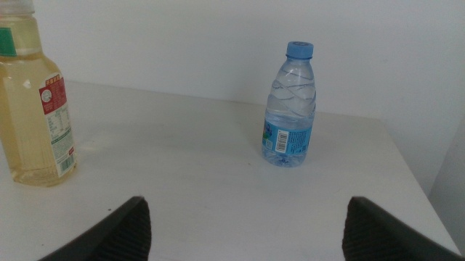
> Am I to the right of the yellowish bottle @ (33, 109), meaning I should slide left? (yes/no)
Yes
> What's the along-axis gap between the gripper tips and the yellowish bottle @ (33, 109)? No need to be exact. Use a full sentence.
Measured along the approach axis, the fingertips are short of the yellowish bottle @ (33, 109) by 22 centimetres.
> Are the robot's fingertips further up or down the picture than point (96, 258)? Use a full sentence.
In the picture, the robot's fingertips appear further up.
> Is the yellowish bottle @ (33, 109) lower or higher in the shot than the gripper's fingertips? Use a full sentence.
In the shot, the yellowish bottle @ (33, 109) appears higher than the gripper's fingertips.
